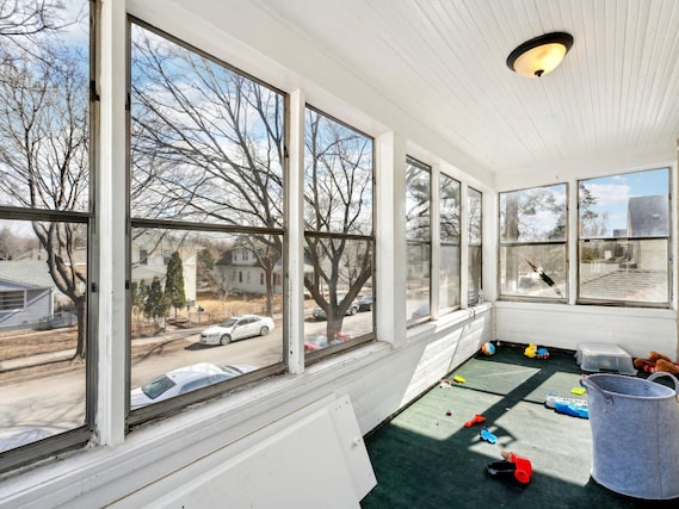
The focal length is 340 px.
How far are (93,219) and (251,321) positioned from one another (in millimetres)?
949

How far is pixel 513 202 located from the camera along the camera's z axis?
544 cm

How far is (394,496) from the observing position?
2.03 m

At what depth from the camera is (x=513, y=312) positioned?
17.4 ft

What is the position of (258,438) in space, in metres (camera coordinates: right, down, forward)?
(-0.40, 0.92, 1.72)

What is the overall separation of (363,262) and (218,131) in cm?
156

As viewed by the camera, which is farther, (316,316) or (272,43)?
(316,316)

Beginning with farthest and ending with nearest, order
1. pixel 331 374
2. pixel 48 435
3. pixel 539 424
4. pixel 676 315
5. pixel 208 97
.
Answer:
pixel 676 315 > pixel 539 424 > pixel 331 374 > pixel 208 97 > pixel 48 435

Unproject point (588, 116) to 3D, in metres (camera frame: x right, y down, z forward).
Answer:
(2.49, -1.38, 3.39)

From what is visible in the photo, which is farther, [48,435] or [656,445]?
[656,445]

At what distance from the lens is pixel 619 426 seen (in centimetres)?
200

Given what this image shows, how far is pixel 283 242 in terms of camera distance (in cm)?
222

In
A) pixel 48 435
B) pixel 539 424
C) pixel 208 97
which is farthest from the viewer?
pixel 539 424

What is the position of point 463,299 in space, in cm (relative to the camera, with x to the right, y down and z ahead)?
(170, 62, 467)

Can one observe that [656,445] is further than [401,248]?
No

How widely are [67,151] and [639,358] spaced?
603cm

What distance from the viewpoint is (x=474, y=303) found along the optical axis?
16.9 ft

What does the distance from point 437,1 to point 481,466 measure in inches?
112

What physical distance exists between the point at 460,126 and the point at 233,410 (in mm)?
3342

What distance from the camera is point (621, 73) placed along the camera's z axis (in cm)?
257

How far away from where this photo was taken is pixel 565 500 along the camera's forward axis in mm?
1985

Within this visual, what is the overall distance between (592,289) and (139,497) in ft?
18.6

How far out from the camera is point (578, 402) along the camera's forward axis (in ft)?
10.2
